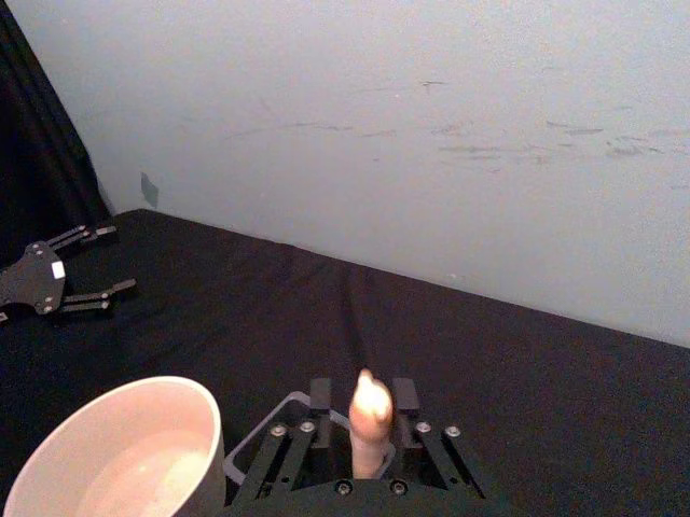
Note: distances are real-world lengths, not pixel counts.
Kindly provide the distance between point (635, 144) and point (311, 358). About 32.2 centimeters
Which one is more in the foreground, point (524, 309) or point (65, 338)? Point (524, 309)
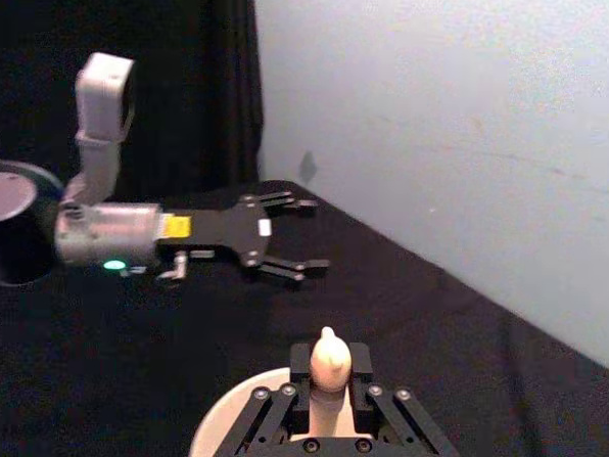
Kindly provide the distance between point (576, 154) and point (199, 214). About 36.5 centimeters
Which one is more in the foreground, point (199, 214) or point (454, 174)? Point (199, 214)
